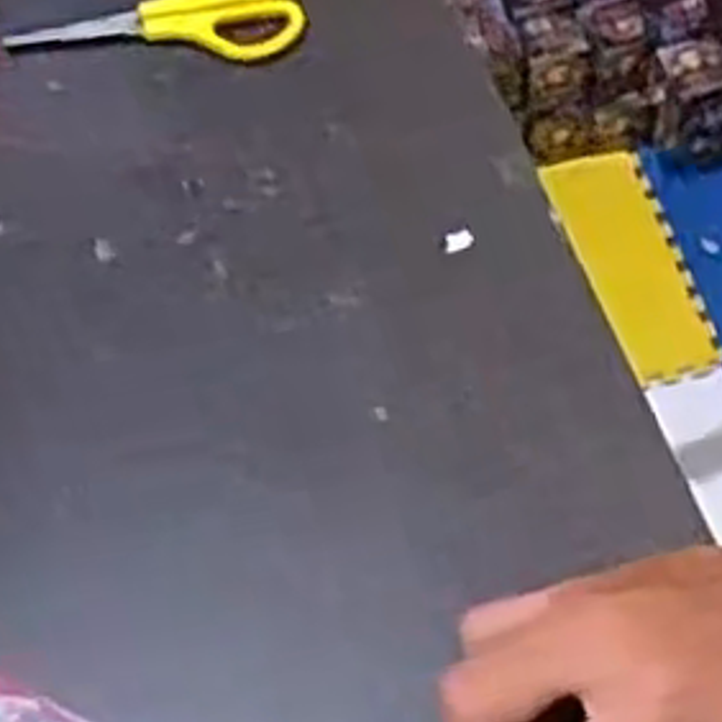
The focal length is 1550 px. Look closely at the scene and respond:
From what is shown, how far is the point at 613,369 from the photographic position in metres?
0.551

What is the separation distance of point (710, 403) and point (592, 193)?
0.844 ft

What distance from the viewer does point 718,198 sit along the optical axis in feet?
4.880

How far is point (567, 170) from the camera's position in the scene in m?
1.508

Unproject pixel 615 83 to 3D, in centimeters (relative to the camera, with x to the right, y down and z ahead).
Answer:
(23.8, -25.8, 145.0)

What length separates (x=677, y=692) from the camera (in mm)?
412

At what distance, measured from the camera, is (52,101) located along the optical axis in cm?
63.1

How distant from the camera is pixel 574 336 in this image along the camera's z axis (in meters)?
0.552

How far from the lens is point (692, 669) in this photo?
41.9cm

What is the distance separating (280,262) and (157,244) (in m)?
0.047

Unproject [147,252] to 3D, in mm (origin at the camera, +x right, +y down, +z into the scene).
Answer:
(-78, -39, 589)

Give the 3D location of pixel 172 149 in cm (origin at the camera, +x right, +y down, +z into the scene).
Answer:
(-7.1, -8.0, 61.4)

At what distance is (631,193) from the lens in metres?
1.511

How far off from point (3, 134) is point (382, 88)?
14.6 centimetres

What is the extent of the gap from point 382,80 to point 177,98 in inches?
3.18

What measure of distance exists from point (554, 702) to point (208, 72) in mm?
320

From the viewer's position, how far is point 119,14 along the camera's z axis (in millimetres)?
648
